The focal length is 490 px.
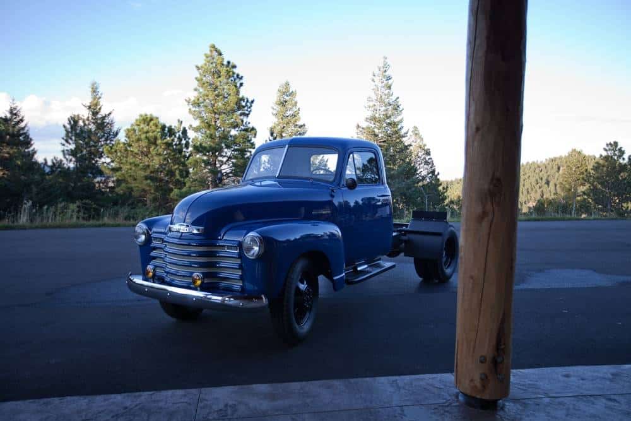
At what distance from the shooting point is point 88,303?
6.38 metres

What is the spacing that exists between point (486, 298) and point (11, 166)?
44728 mm

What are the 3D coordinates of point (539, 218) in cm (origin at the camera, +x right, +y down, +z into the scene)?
(1064, 39, 2308)

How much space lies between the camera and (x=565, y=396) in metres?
3.33

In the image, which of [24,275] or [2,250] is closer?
[24,275]

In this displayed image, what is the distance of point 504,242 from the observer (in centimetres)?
308

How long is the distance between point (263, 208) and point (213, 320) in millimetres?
1666

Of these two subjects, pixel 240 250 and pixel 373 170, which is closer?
pixel 240 250

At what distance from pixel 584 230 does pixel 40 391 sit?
714 inches

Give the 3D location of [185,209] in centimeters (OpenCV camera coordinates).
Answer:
(-130, -1, 484)

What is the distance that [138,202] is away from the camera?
1650 inches

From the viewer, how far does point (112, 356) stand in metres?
4.39

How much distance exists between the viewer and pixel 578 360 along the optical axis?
4188mm

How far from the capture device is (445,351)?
448 centimetres

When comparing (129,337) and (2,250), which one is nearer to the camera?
(129,337)

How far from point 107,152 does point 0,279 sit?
121 ft

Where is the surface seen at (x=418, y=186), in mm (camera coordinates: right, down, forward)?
(10568, -2456, 49719)

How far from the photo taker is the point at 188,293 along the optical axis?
4379mm

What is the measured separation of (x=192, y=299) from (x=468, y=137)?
8.94ft

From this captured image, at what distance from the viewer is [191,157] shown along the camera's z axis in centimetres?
3584

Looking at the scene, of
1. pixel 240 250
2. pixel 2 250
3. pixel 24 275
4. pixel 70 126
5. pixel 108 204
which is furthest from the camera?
pixel 70 126

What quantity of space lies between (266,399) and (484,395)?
145cm

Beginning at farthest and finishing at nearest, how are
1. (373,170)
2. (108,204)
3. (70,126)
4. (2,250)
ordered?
(70,126)
(108,204)
(2,250)
(373,170)
